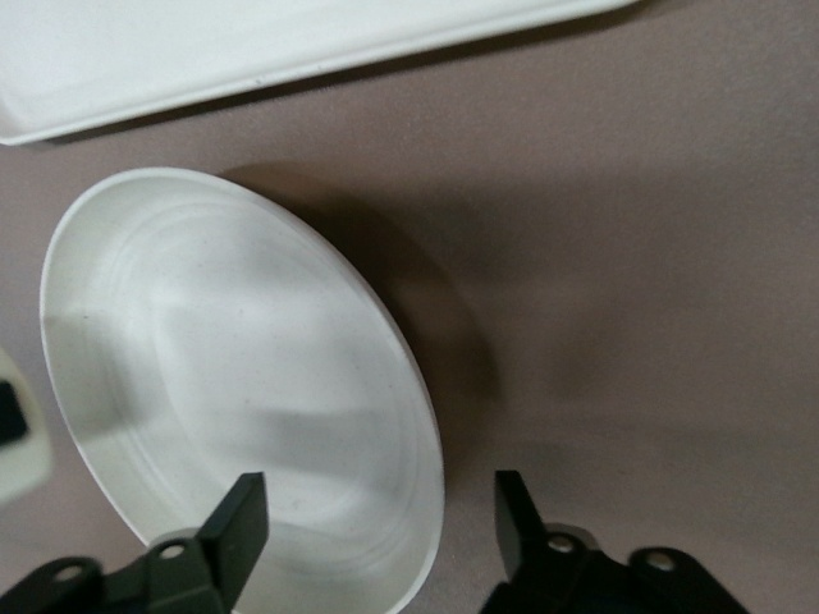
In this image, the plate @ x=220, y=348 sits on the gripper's left.
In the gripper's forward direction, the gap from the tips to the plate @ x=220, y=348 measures 57 millimetres.
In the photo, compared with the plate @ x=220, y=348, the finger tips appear lower.
